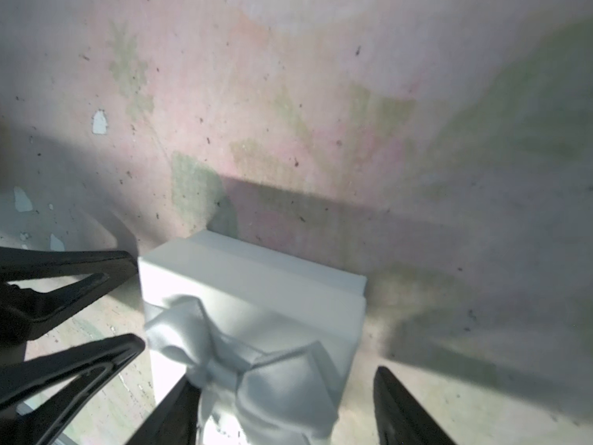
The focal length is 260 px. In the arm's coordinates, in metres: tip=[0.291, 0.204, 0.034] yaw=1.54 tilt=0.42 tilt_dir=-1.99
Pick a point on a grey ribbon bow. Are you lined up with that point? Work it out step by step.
Grey ribbon bow: at (286, 405)
Spot straight below the gripper: (282, 379)
Error right in the image ≈ 0.007 m
Error up in the image ≈ 0.009 m, after correcting for the viewing angle (in raw pixels, the point is below the landing spot)
Image right, in the arm's axes = (cos(yaw), sin(yaw)) = (cos(1.54), sin(1.54)) = (0.031, 1.000)
Image up, in the arm's axes = (-sin(yaw), cos(yaw)) = (-1.000, 0.031)
Move = error right * image right + error up * image up = 0.007 * (0.031, 1.000) + 0.009 * (-1.000, 0.031) = (-0.009, 0.007) m
New position = tip + move = (0.291, 0.204) + (-0.009, 0.007) = (0.282, 0.211) m
Length of the move = sqrt((-0.009)^2 + 0.007^2) = 0.011 m
Lined up (within 0.02 m)? 0.011 < 0.02, so yes
